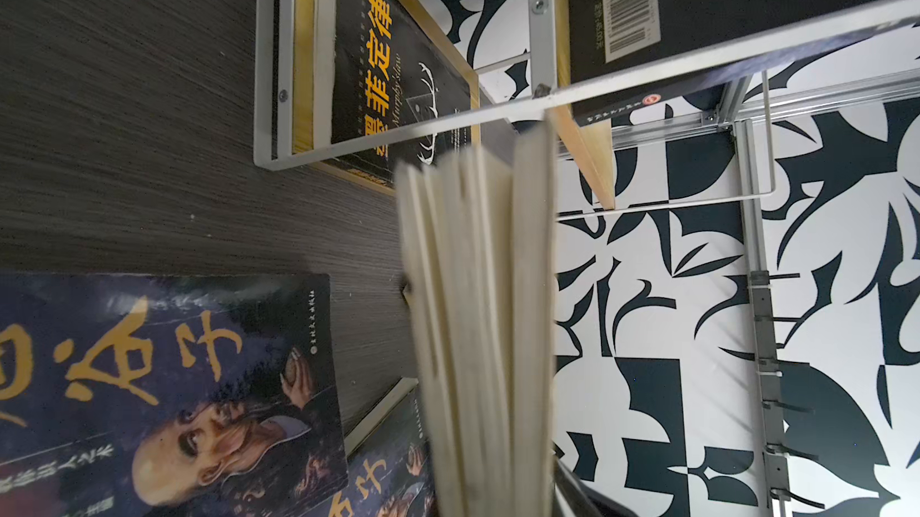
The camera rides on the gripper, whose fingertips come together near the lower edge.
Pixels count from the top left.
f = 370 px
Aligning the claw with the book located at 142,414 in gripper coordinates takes 6.5 in left and 2.0 in down.
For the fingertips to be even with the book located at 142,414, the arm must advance 2.7 in.
